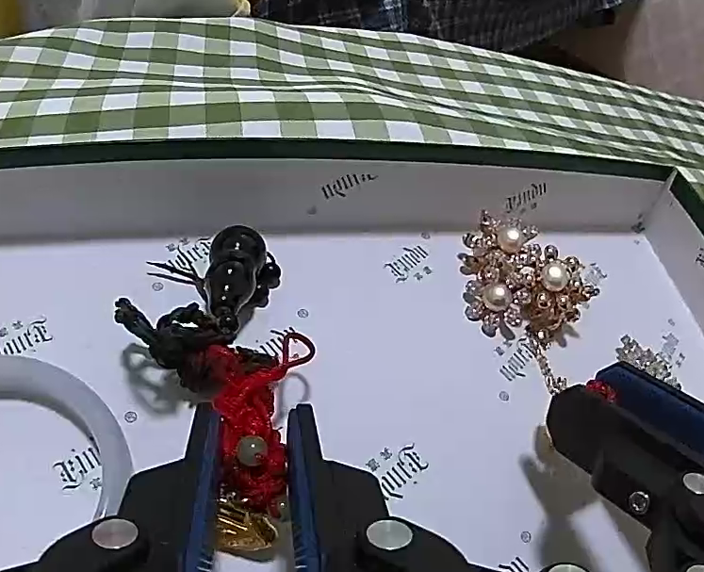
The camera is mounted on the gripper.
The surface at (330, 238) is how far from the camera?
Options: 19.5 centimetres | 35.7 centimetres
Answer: 19.5 centimetres
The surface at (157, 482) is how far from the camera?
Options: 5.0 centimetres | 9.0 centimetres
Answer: 9.0 centimetres
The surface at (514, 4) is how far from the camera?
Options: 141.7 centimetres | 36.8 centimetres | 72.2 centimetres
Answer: 72.2 centimetres
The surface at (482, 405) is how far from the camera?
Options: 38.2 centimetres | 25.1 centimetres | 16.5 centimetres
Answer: 16.5 centimetres
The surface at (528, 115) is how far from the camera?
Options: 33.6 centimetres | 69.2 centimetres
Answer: 33.6 centimetres
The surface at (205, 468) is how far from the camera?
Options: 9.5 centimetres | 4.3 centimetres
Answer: 9.5 centimetres
